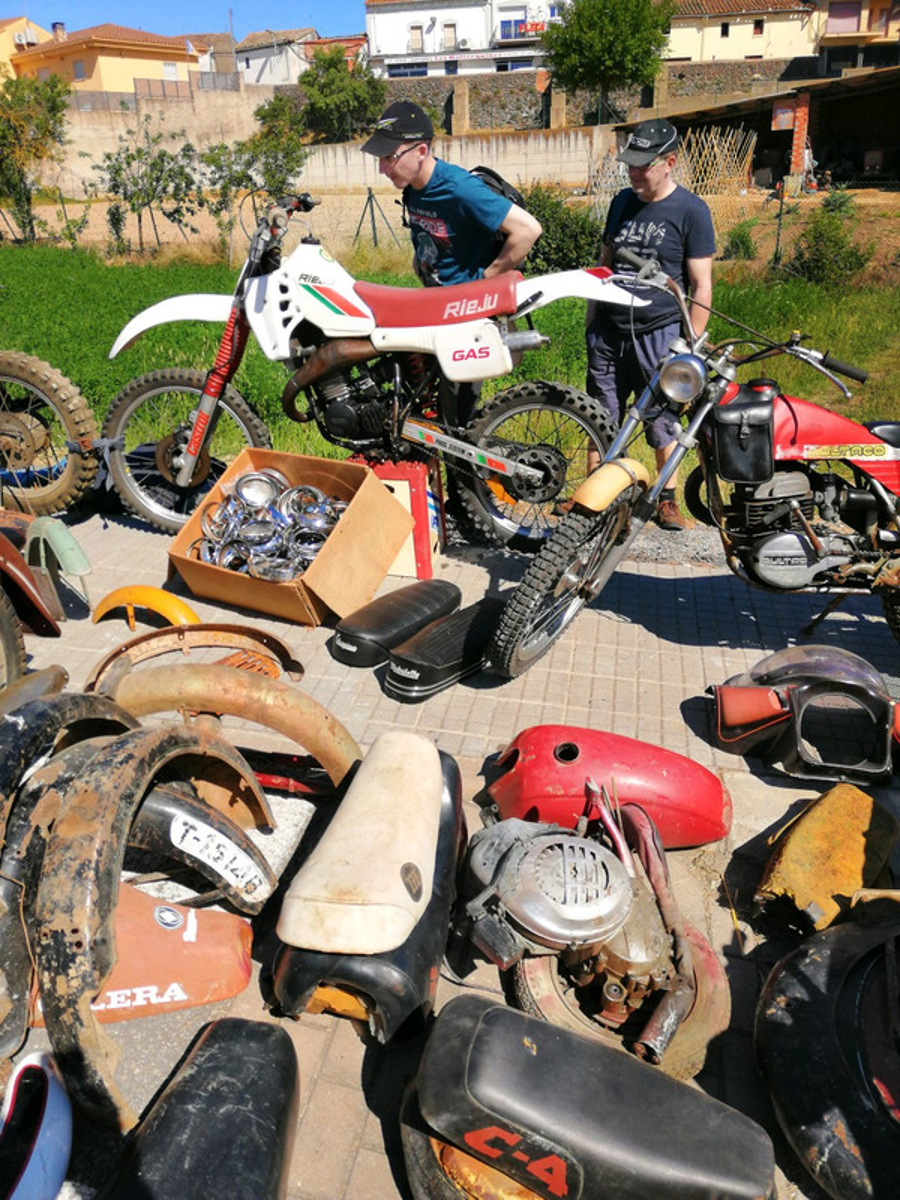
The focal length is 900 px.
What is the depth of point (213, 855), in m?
2.643
